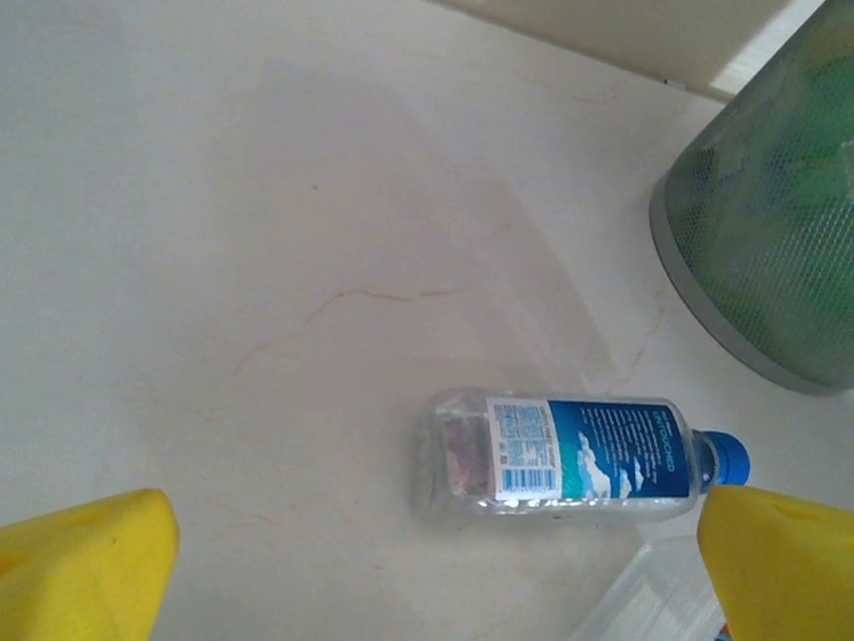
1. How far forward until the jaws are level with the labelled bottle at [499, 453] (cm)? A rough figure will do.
9
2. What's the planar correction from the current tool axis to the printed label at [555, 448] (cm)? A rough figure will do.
right by 5, then down by 6
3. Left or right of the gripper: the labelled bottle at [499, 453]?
right
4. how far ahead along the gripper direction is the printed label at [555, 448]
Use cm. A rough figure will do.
10
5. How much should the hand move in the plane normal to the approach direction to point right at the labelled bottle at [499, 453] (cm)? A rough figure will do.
right by 3, then down by 6
